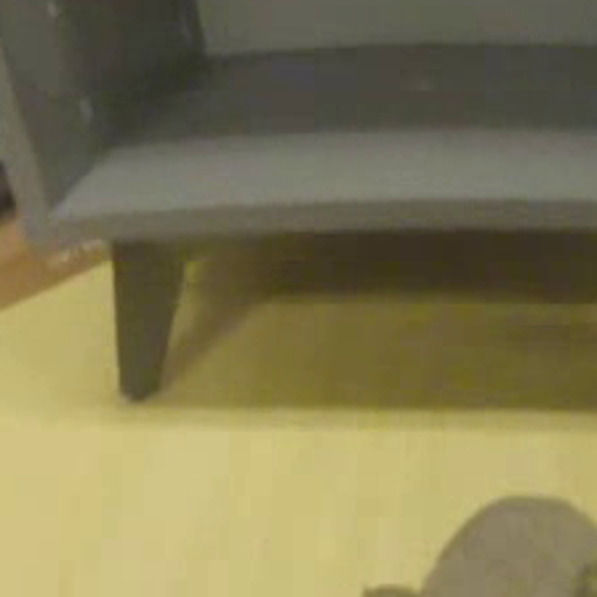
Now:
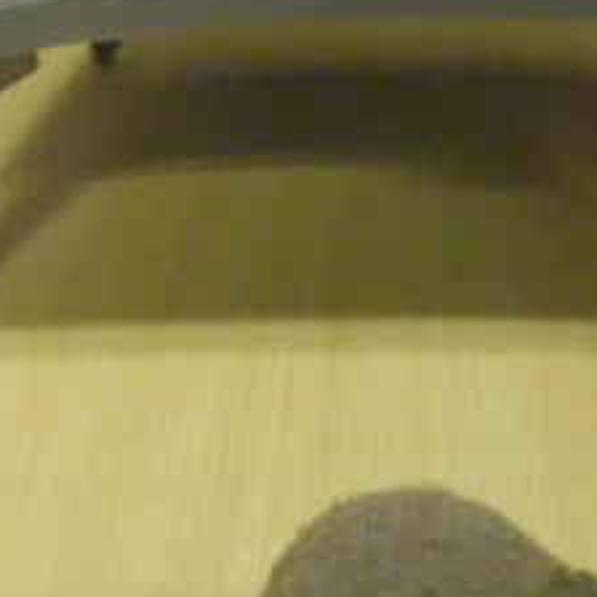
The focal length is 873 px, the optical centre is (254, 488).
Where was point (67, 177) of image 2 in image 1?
[243, 298]
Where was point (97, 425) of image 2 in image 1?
[280, 470]
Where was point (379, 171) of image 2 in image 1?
[461, 307]
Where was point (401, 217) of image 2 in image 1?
[476, 340]
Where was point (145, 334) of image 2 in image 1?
[306, 414]
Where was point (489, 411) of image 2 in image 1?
[534, 467]
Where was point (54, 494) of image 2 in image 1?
[255, 511]
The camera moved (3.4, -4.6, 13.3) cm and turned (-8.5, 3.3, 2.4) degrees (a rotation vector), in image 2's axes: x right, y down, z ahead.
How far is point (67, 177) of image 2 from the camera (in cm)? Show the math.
In image 1: (243, 298)
Lens distortion: too large to triangulate
Depth ≈ 35.9 cm
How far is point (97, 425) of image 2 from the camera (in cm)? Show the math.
In image 1: (280, 470)
Lens distortion: too large to triangulate
Depth ≈ 25.7 cm
